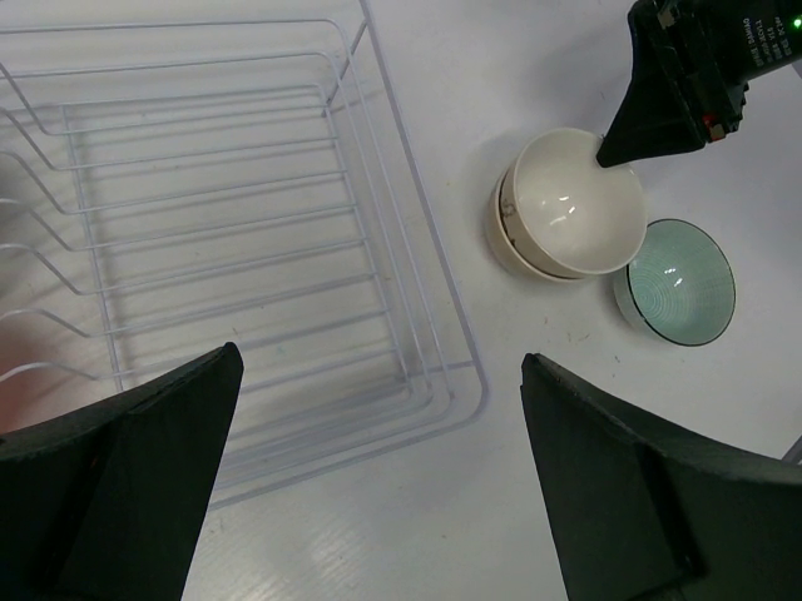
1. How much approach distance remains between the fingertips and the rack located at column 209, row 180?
The rack located at column 209, row 180 lies ahead of the gripper tips, along the gripper axis, by 239 mm.
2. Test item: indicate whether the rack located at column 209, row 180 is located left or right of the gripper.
With the gripper as reference, the rack located at column 209, row 180 sits to the left.
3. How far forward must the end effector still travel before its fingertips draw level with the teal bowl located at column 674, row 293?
Along where the gripper points, the separation between its tips and the teal bowl located at column 674, row 293 is 217 mm.
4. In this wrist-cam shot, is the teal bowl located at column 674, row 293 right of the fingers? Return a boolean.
true
